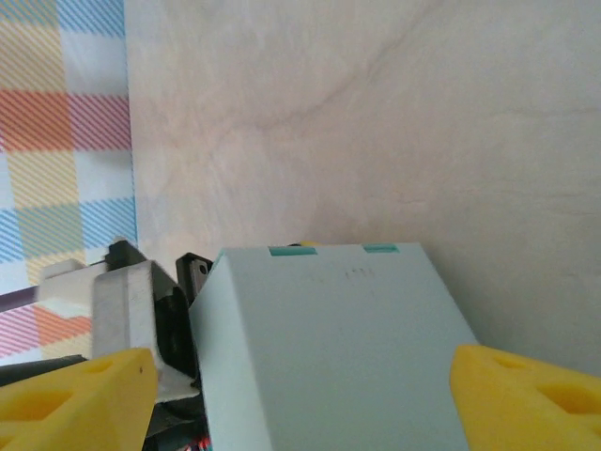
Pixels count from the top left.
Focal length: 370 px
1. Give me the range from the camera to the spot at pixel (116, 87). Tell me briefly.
The depth is 59.5 centimeters.
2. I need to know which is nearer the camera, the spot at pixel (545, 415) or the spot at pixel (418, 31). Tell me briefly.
The spot at pixel (545, 415) is closer to the camera.
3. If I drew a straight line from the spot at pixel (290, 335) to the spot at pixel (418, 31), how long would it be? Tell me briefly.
It's about 15.2 centimeters.
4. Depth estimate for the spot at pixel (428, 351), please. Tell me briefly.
Its depth is about 13.4 centimeters.
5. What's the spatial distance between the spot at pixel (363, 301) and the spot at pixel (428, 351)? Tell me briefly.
Just about 2.9 centimeters.
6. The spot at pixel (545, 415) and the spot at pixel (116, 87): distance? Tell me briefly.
The distance is about 68.0 centimeters.
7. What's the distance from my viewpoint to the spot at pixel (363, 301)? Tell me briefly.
I'd say 13.9 centimeters.
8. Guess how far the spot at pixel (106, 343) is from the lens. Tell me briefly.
12.5 centimeters from the camera.
